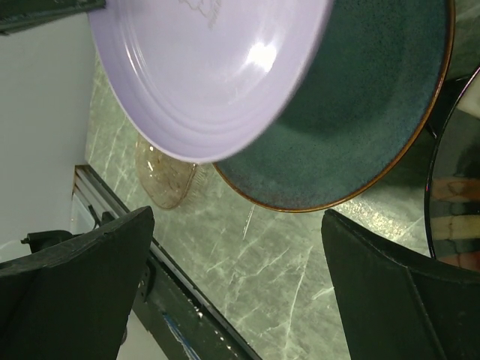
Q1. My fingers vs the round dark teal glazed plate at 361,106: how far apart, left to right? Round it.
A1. About 8 centimetres right, I think.

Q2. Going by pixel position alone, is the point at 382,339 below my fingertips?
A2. Yes.

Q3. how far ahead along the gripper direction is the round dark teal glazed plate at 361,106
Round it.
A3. Still 8 centimetres.

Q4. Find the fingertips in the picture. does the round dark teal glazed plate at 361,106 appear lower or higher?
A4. In the picture, the round dark teal glazed plate at 361,106 appears higher than the fingertips.

